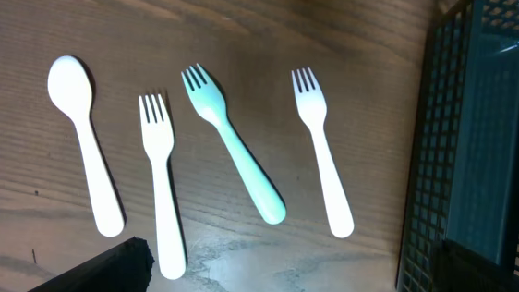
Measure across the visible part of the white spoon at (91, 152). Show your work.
True size ≈ 15.8 cm
Edges: (58, 58), (120, 231)
Apparent size = √((120 - 58)² + (231 - 58)²) = 184 px
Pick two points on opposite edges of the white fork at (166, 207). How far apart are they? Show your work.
True size ≈ 16.3 cm
Edges: (152, 95), (176, 278)
Apparent size = √((176 - 152)² + (278 - 95)²) = 185 px
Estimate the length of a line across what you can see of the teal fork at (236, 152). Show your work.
True size ≈ 16.0 cm
Edges: (188, 67), (277, 223)
Apparent size = √((277 - 188)² + (223 - 67)²) = 180 px
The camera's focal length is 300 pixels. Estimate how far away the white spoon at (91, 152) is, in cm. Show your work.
Depth = focal length · true size / apparent size = 300 · 15.8 / 184 = 25.8 cm
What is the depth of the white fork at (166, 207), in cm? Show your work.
Depth = focal length · true size / apparent size = 300 · 16.3 / 185 = 26.4 cm
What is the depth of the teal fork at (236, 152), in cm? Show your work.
Depth = focal length · true size / apparent size = 300 · 16.0 / 180 = 26.7 cm
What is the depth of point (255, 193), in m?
0.270
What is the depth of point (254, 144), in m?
0.272
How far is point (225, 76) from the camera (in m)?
0.270
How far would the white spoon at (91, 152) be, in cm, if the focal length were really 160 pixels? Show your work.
Depth = focal length · true size / apparent size = 160 · 15.8 / 184 = 13.7 cm
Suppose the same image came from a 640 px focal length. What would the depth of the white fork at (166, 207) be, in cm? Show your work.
Depth = focal length · true size / apparent size = 640 · 16.3 / 185 = 56.4 cm
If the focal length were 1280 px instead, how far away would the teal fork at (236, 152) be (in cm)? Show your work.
Depth = focal length · true size / apparent size = 1280 · 16.0 / 180 = 113.8 cm
